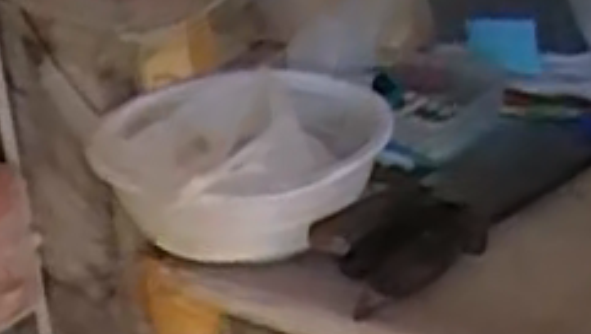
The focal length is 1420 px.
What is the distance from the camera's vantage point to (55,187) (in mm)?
2108

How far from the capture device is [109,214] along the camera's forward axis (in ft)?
6.673

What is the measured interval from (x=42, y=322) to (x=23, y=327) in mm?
38

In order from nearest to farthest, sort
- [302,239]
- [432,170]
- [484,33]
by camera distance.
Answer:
[302,239]
[432,170]
[484,33]

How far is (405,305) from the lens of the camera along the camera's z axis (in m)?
1.163

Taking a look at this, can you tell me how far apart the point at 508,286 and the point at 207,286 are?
9.93 inches

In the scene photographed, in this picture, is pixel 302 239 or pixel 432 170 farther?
pixel 432 170

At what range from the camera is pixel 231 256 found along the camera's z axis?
3.837 ft

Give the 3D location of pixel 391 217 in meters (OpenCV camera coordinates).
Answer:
(0.080, 0.042, 1.196)

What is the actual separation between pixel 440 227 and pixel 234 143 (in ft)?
0.614

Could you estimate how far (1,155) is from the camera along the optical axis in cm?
215.1

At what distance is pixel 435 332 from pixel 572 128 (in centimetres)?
38.0

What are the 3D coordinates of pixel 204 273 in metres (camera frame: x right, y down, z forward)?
(-0.076, 0.090, 1.197)

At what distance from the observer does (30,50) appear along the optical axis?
2.034m

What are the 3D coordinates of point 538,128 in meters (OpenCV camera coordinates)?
(0.245, -0.039, 1.450)

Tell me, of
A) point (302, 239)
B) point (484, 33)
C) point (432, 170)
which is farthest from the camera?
point (484, 33)

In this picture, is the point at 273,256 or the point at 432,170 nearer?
the point at 273,256

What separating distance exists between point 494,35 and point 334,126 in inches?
10.63

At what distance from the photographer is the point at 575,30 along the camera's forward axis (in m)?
1.509

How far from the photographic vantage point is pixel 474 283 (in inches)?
46.20

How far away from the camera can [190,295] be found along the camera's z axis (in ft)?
4.053

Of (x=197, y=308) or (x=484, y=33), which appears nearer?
(x=197, y=308)

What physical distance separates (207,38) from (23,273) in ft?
1.965
